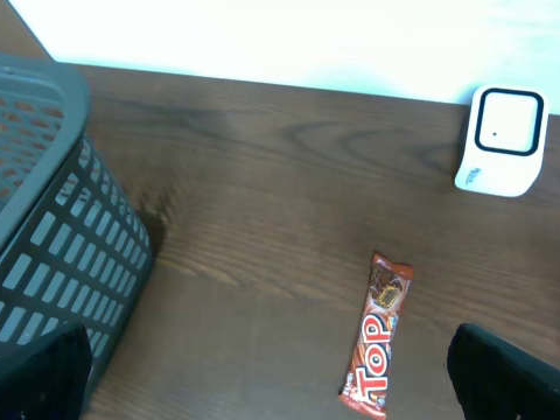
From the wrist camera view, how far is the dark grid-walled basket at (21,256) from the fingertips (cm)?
approximately 25.5 centimeters
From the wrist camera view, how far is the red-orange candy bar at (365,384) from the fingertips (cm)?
approximately 37.0 centimeters
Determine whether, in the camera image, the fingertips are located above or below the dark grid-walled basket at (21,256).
below
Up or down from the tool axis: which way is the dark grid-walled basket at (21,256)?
down
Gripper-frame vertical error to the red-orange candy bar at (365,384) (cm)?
down by 28.0 centimeters
